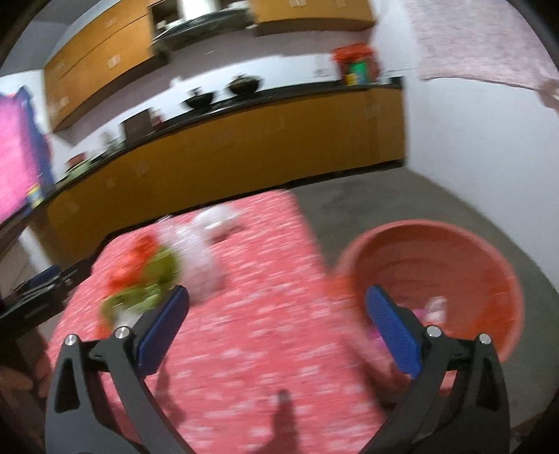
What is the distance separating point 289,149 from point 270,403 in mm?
1622

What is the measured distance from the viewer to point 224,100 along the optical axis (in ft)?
5.25

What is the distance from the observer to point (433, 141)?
1.24 metres

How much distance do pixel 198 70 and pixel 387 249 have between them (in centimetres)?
219.6

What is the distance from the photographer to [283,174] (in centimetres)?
168.0

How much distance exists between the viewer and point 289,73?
168.6 centimetres

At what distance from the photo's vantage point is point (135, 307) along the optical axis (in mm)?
220

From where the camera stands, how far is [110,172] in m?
1.43

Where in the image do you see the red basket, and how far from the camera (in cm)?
[454,244], 27.3 cm

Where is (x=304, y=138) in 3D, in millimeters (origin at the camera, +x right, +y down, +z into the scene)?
(194, -687, 1534)

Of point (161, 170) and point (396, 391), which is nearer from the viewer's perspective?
point (396, 391)

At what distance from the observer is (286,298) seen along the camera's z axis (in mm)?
246

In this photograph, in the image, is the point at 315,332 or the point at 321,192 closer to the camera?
the point at 315,332

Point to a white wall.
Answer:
(471, 139)

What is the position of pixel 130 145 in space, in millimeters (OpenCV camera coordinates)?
(-1224, -679, 1361)

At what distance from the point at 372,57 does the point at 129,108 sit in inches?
98.77

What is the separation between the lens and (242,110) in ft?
4.52

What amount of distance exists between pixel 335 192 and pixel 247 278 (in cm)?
139.3

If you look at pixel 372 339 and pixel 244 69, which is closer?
pixel 372 339
